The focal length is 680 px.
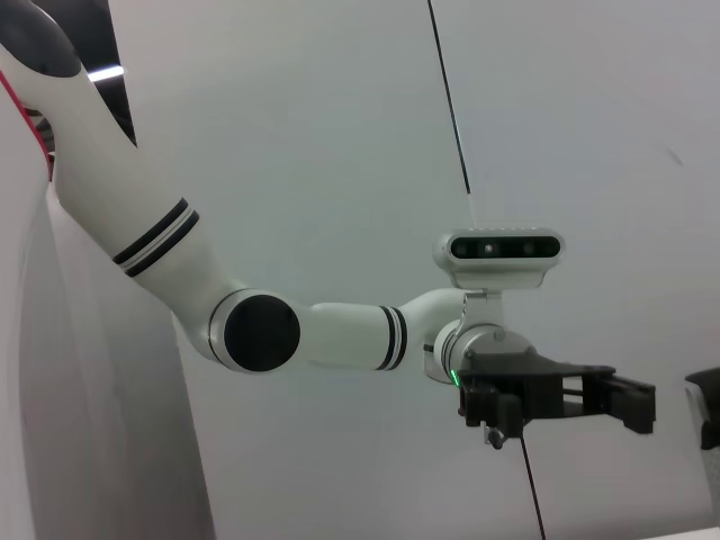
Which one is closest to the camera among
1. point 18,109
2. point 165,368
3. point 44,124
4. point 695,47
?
point 18,109

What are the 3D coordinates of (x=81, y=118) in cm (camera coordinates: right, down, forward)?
(-19.6, -10.5, 47.2)

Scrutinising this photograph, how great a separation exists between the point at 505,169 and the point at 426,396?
0.29 m

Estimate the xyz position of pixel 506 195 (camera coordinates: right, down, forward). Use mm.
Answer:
(166, -92, 815)

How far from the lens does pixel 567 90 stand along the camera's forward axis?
802 millimetres

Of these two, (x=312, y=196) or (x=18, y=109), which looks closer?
(x=18, y=109)

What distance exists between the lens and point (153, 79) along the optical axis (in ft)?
2.81

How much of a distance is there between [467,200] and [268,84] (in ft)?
0.93

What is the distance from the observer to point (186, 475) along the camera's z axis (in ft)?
4.22

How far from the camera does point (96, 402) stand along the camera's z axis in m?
1.29

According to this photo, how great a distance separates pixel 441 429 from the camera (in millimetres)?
839

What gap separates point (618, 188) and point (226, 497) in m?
0.61

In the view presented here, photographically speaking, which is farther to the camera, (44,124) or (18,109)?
(44,124)

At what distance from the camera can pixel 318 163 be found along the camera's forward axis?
0.84 m

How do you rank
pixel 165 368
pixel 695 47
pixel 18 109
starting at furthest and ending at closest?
1. pixel 165 368
2. pixel 695 47
3. pixel 18 109

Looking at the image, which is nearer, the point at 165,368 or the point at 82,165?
the point at 82,165

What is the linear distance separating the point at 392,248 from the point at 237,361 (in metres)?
0.34

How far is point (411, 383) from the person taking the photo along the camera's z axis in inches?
33.08

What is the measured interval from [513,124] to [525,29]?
0.358ft

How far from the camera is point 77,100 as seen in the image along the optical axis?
0.47 m

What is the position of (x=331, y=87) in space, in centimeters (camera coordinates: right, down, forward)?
(-4.4, -22.5, 83.1)

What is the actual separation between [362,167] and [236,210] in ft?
0.55

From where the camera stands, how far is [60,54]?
45.6 centimetres
